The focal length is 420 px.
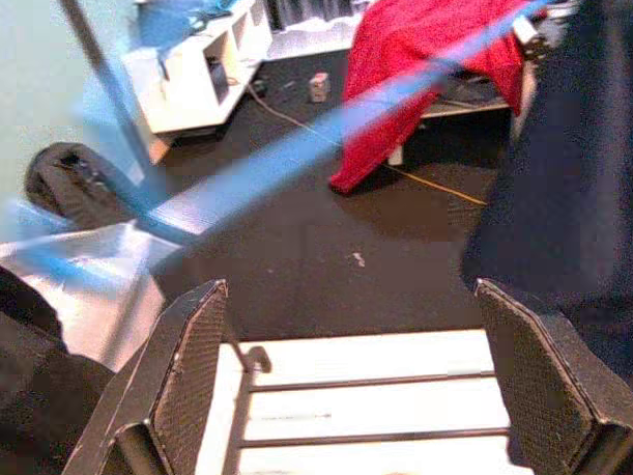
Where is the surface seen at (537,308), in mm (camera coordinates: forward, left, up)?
(88, -47, -15)

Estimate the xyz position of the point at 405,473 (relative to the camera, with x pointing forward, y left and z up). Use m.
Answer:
(0.731, -0.157, -0.416)

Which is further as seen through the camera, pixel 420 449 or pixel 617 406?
pixel 420 449

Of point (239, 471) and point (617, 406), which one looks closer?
point (617, 406)

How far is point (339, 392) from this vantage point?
0.854 metres

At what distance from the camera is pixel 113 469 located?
0.207 feet

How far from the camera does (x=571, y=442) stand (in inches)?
2.79

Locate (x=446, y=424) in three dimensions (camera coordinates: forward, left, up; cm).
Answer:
(78.3, -24.5, -35.3)

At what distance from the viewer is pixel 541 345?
8.0cm

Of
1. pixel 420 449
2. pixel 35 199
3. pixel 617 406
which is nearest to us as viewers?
pixel 617 406

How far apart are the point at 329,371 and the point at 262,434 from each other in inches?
7.26

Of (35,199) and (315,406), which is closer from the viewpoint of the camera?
(315,406)

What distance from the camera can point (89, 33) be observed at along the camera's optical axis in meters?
0.486

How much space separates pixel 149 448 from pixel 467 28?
1.381 meters

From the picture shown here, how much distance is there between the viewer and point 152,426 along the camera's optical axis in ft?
0.222

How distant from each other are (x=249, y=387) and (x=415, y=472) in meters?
0.347

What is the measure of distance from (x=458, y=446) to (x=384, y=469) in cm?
14.0

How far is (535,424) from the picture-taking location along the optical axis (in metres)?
0.082

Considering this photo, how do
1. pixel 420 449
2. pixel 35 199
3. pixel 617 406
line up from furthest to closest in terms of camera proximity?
1. pixel 35 199
2. pixel 420 449
3. pixel 617 406

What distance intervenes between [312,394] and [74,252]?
1.778 feet

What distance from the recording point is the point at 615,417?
65mm

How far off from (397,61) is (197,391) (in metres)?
1.301

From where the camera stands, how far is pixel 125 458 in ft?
0.212
